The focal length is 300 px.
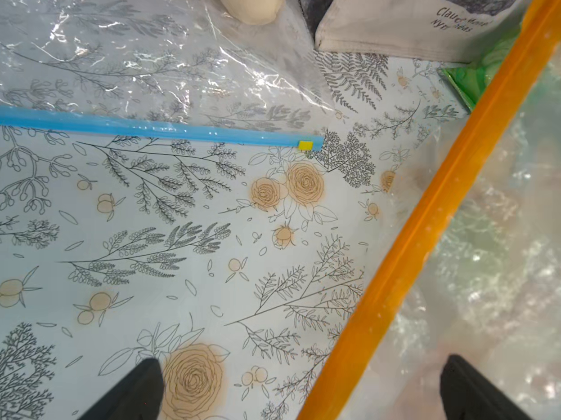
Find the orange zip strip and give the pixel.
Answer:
(446, 193)

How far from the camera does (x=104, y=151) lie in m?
0.232

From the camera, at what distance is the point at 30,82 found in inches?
8.93

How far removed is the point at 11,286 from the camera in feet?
0.634

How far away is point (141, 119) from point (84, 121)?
0.038 meters

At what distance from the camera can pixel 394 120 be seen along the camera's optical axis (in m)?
0.356

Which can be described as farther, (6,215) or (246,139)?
(246,139)

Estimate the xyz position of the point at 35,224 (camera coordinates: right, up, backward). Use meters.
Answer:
(-0.157, -0.008, -0.206)

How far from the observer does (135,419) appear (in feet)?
0.281

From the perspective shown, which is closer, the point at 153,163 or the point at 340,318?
the point at 153,163

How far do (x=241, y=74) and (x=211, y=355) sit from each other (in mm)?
231

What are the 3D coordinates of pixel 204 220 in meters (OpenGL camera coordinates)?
(-0.059, -0.008, -0.244)

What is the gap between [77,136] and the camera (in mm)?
228

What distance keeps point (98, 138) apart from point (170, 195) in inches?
2.55

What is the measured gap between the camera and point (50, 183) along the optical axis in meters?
0.215

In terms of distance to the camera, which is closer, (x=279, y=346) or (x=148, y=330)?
(x=148, y=330)

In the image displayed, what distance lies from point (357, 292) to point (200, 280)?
138mm

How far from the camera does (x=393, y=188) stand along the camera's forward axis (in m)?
0.325
